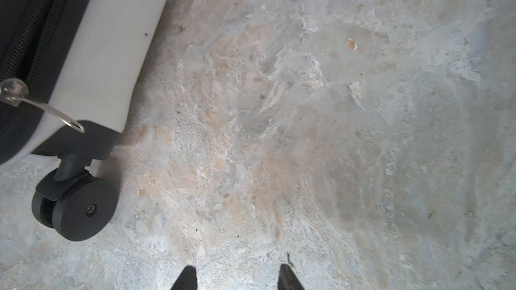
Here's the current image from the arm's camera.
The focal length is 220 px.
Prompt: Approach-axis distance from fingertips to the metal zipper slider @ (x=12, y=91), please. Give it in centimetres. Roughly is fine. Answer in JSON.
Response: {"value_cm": 7}

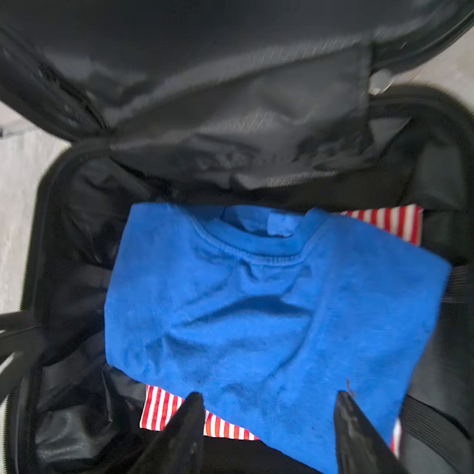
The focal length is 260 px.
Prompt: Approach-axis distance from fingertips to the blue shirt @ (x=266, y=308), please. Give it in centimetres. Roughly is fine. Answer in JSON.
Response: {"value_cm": 11}

